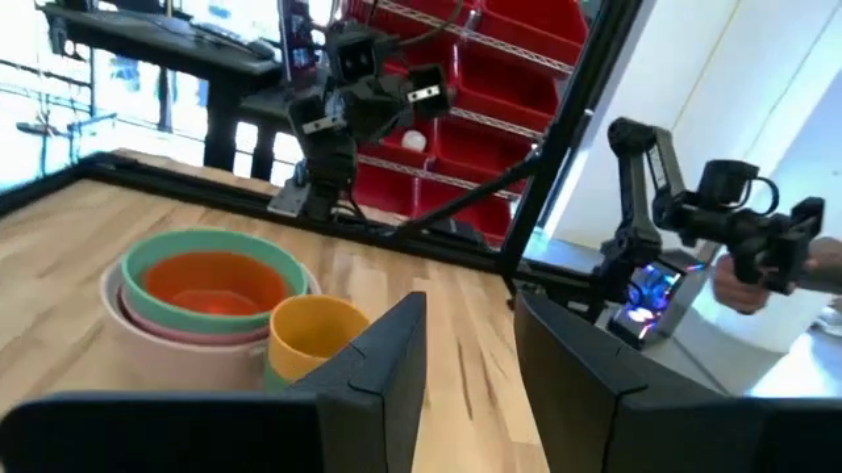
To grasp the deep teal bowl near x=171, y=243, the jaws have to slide left.
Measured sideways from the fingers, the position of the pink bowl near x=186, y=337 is 0.196 m to the left.
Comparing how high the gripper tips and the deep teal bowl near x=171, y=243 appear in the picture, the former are lower.
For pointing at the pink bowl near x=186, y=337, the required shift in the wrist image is down.
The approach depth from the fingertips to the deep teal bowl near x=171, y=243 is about 0.282 m.
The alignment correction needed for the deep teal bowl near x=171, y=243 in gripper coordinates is 0.253 m to the left and 0.085 m down.
